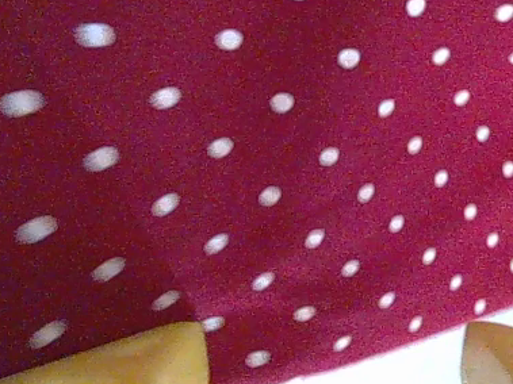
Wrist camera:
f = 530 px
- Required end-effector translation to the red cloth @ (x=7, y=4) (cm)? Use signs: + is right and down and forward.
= (-3.9, -6.0, -0.4)
